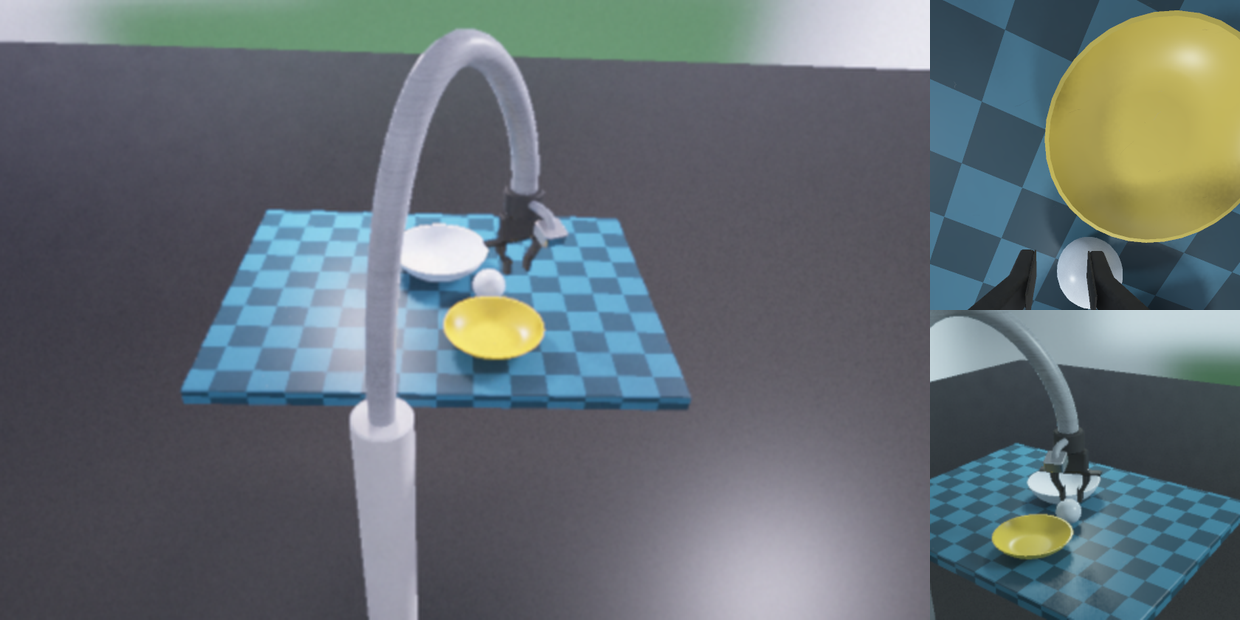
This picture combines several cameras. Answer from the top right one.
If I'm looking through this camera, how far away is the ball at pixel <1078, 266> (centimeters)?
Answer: 17.2 cm
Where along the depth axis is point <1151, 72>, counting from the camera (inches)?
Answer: 7.3 in
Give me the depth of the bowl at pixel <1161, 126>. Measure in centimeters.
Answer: 19.8 cm
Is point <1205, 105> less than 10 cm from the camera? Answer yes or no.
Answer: no
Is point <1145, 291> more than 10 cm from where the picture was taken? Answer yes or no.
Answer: yes
